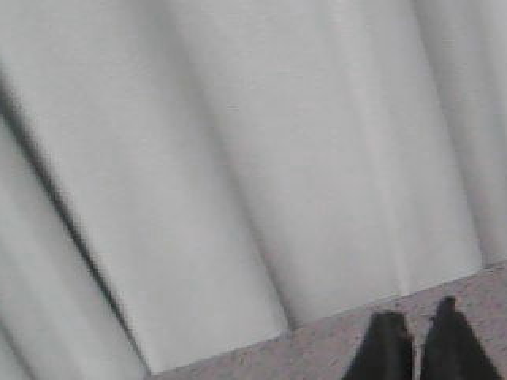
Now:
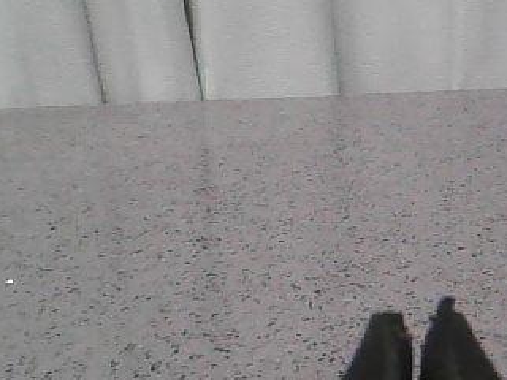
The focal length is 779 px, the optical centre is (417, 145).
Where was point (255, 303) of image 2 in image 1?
out of view
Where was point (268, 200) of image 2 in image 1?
out of view
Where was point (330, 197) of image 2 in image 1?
out of view
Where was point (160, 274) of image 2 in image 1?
out of view
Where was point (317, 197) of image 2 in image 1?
out of view
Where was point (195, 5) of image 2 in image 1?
[118, 292]
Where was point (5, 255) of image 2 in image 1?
out of view
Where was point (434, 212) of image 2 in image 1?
out of view
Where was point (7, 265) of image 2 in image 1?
out of view
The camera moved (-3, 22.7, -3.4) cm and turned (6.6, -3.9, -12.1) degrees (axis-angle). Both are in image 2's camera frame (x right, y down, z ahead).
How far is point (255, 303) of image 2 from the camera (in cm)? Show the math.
Same point in image 1: out of view, so can't triangulate
Depth ~ 32.4 cm
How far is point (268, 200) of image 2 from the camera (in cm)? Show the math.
Same point in image 1: out of view, so can't triangulate
Depth ~ 42.4 cm
